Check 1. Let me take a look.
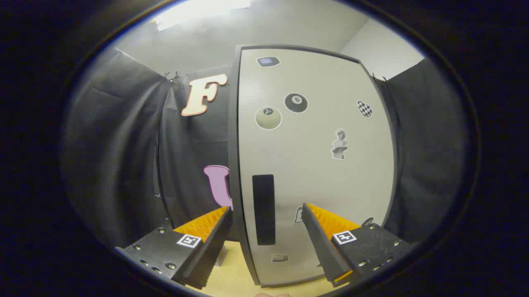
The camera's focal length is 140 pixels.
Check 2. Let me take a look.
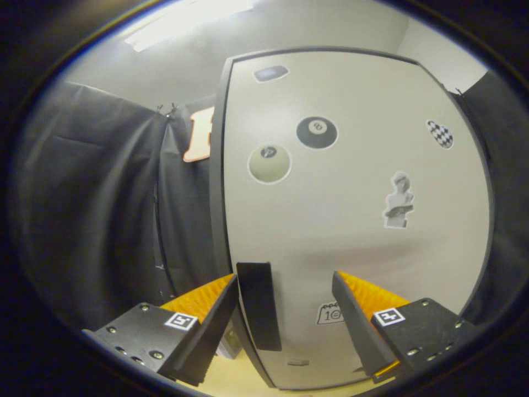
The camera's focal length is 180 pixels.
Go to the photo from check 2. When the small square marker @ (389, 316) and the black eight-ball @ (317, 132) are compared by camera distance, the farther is the black eight-ball.
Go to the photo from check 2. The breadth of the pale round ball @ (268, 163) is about 3.7 centimeters.
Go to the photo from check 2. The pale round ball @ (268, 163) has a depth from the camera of 15.2 centimeters.
